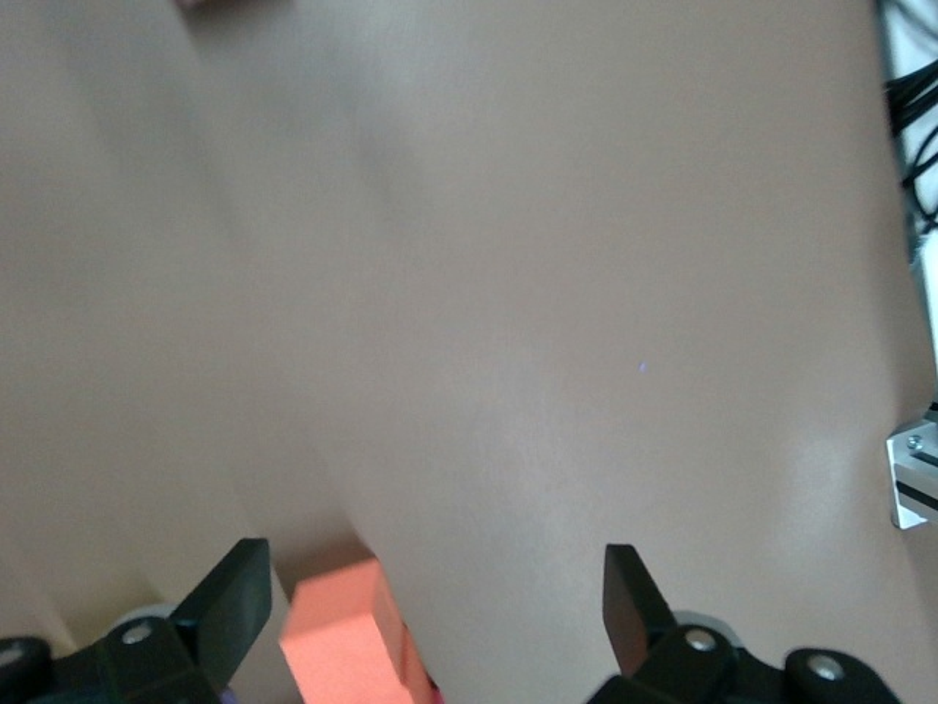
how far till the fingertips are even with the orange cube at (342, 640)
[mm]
165

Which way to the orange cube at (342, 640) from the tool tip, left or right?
left

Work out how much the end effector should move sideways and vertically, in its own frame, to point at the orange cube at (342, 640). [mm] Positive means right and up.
-69, -122

